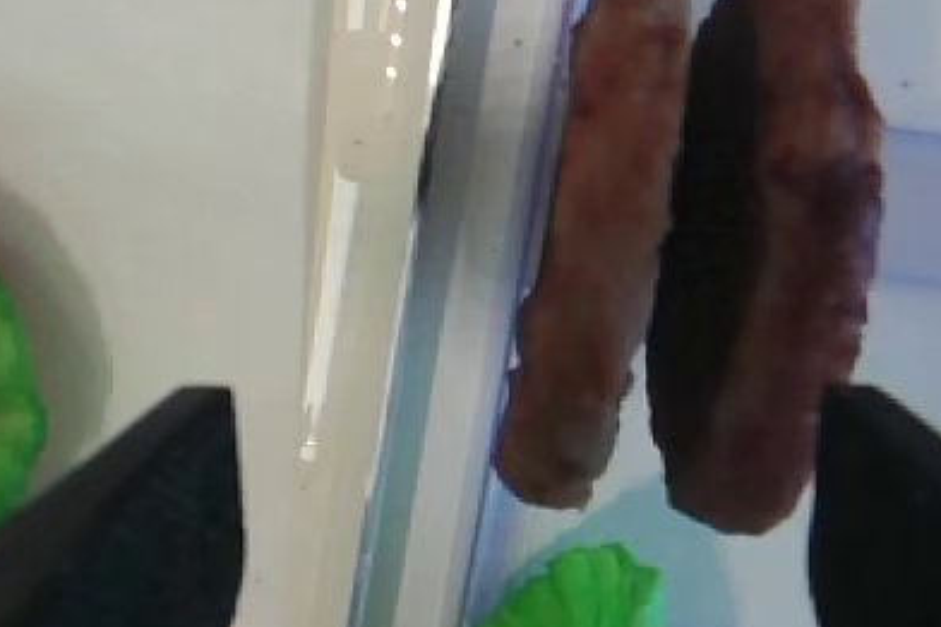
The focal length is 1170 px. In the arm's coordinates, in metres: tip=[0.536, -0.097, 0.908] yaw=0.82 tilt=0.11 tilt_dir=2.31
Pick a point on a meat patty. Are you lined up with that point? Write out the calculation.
Meat patty: pixel (584, 313)
Spot straight below the gripper: (522, 349)
Offset right in the image ≈ 0.008 m
Offset up in the image ≈ 0.006 m
Image right, in the arm's axes = (cos(yaw), sin(yaw)) = (cos(0.82), sin(0.82)) = (0.682, 0.731)
Image up, in the arm's axes = (-sin(yaw), cos(yaw)) = (-0.731, 0.682)
Move = offset right * image right + offset up * image up = 0.008 * (0.682, 0.731) + 0.006 * (-0.731, 0.682) = (0.001, 0.010) m
Target = tip + move = (0.536, -0.097) + (0.001, 0.010) = (0.537, -0.087) m
Distance to move = sqrt(0.001^2 + 0.010^2) = 0.010 m
Lined up (within 0.02 m)? 0.010 < 0.02, so yes
